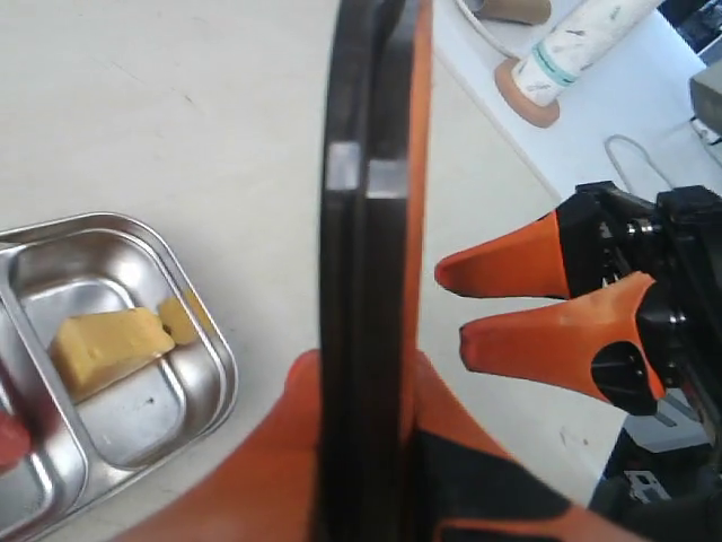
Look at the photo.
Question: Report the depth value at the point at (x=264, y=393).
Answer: 407 millimeters.

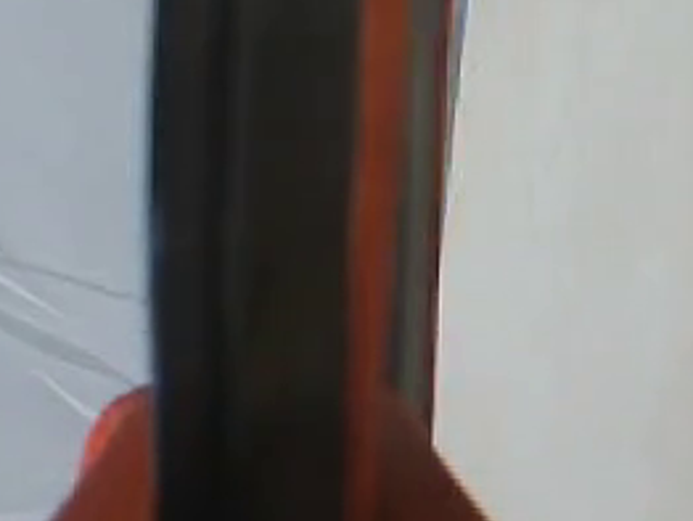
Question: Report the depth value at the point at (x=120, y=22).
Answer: 596 millimeters.

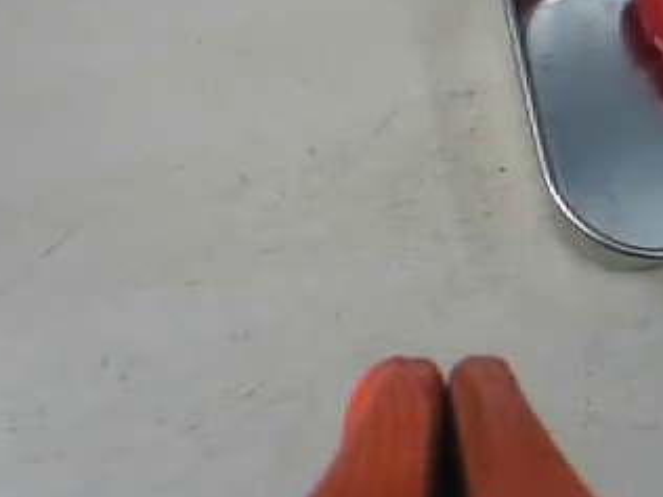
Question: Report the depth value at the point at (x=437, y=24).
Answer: 424 millimeters.

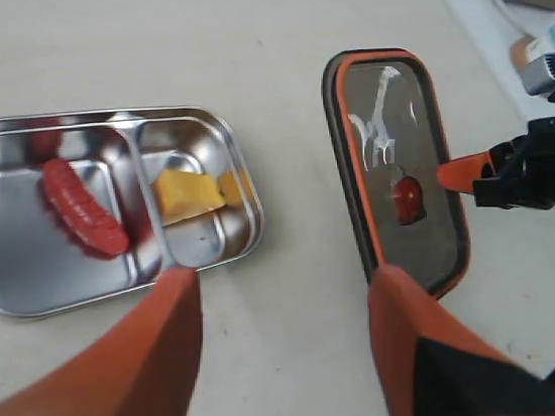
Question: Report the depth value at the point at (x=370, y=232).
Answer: 375 millimeters.

